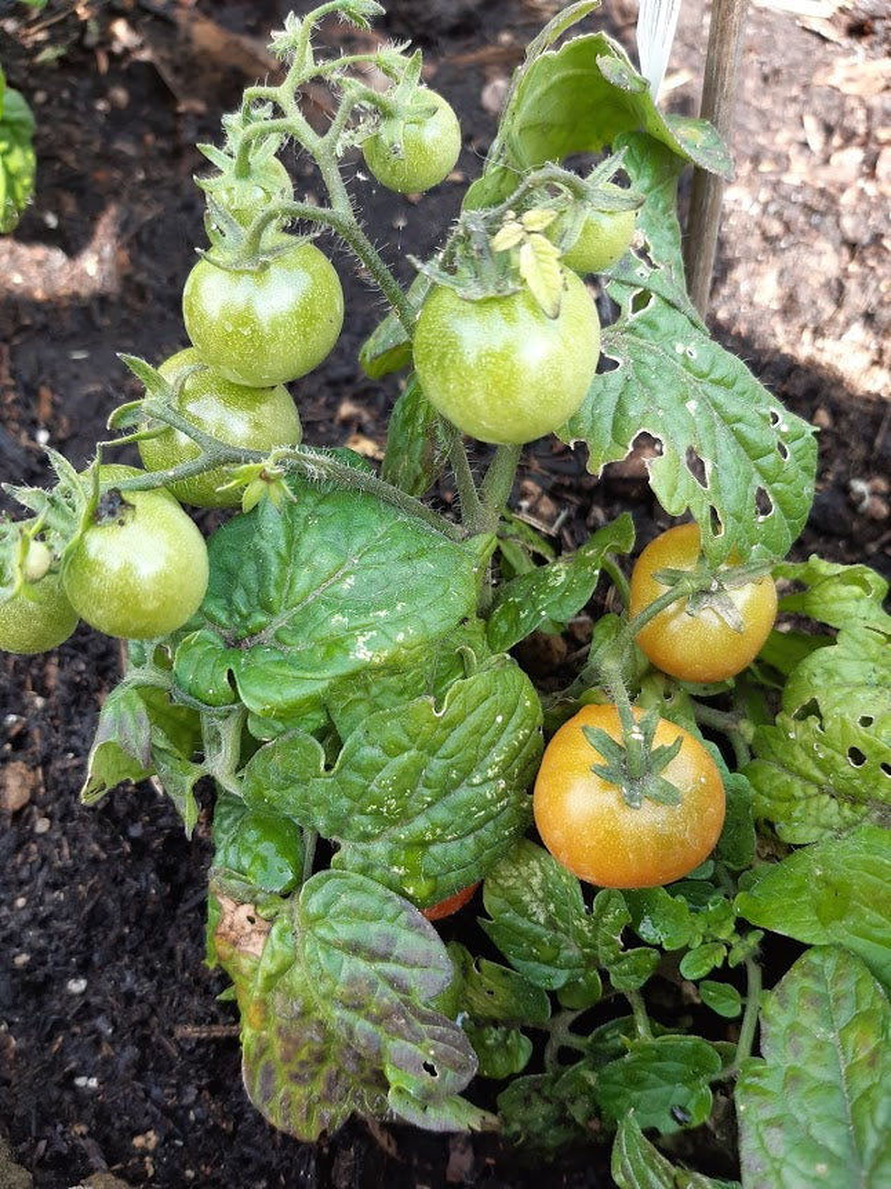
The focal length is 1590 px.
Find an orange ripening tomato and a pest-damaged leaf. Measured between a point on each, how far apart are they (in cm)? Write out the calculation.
Orange ripening tomato: pixel (618, 824), depth ≈ 27.3 cm
Pest-damaged leaf: pixel (317, 599), depth ≈ 28.5 cm
Offset in the image plane ≈ 6.5 cm
Depth offset = 28.5 − 27.3 = 1.2 cm
Straight-line distance = √(offset in the image plane² + depth offset²) = √(6.5² + 1.2²) = 6.6 cm
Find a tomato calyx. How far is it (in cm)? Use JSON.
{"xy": [636, 762], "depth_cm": 27.2}
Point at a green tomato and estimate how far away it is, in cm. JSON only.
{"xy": [506, 360], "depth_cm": 23.1}
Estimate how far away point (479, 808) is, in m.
0.29
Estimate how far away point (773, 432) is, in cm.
29.6
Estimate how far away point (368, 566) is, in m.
0.28
